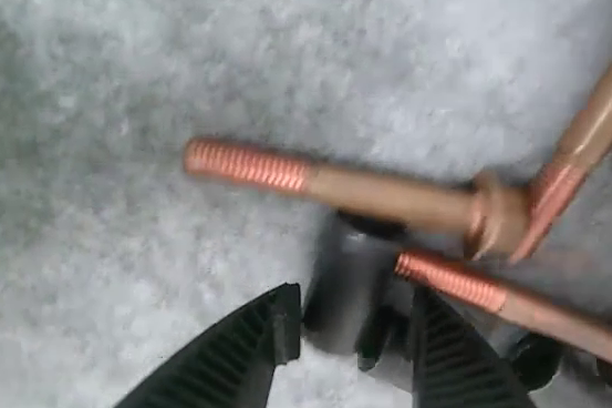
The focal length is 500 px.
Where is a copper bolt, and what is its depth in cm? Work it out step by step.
Location: (490, 215)
Edges: (235, 143), (524, 228)
Apparent size = √((524 - 235)² + (228 - 143)²) = 301 px
Physical size ≈ 6.6 cm
Depth = focal length · physical size / apparent size = 500 · 6.6 / 301 = 11.0 cm
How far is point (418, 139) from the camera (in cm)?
11.1
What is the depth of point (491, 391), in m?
0.090
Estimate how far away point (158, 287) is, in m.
0.130
